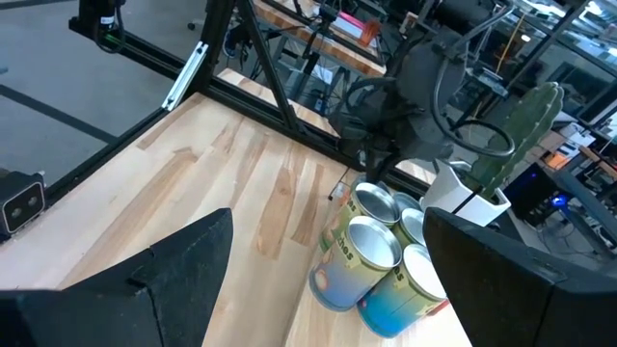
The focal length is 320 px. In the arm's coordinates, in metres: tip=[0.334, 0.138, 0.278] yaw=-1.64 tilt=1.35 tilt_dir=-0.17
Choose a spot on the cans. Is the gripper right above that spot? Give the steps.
Cans: pixel (371, 252)
Where the gripper would land: below the image
Offset right in the image ≈ 0.123 m
Offset up in the image ≈ 0.146 m
Image right, in the arm's axes = (cos(yaw), sin(yaw)) = (cos(-1.64), sin(-1.64)) = (-0.069, -0.998)
Image up, in the arm's axes = (-sin(yaw), cos(yaw)) = (0.998, -0.069)
Move = offset right × image right + offset up × image up = 0.123 × (-0.069, -0.998) + 0.146 × (0.998, -0.069) = (0.137, -0.133) m
Goal = tip + move = (0.334, 0.138) + (0.137, -0.133) = (0.471, 0.005) m
Distance to move = √(0.137² + (-0.133)²) = 0.191 m
Lined up (within 0.02 m)? 0.191 ≥ 0.02, so no
